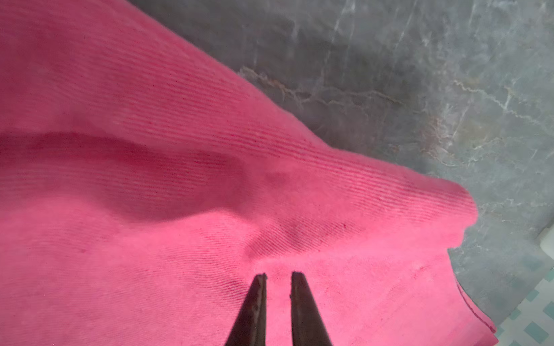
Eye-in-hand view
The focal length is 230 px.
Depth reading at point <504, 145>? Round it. 0.19 metres
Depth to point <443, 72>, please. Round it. 0.13 metres
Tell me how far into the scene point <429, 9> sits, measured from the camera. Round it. 0.10 metres
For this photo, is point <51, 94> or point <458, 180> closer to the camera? point <51, 94>
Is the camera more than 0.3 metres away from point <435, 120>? nope
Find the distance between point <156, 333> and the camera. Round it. 0.12 metres
